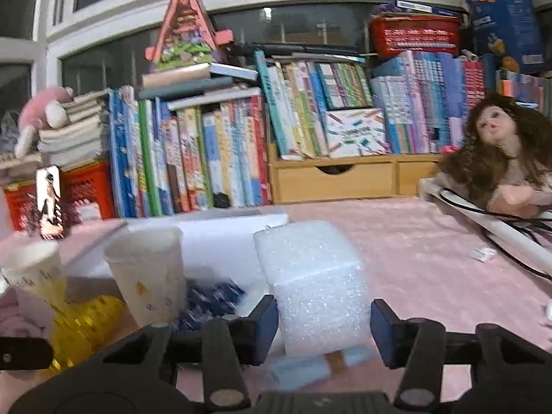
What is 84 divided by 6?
84 divided by 6 is 14.
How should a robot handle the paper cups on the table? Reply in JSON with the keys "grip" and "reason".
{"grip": "light, around the sides", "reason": "paper cups crush easily"}
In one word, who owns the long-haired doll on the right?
Unknown
How wide should I open the fingers to get around the white foam block near 316,283?
The span of the white foam block near 316,283 from edge to edge is 3.8 cm.
Tell me the distance from the viewpoint to the doll near 511,160.
The z-distance from the camera to the doll near 511,160 is 41.1 cm.
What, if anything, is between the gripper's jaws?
A white foam block is between the gripper's jaws.
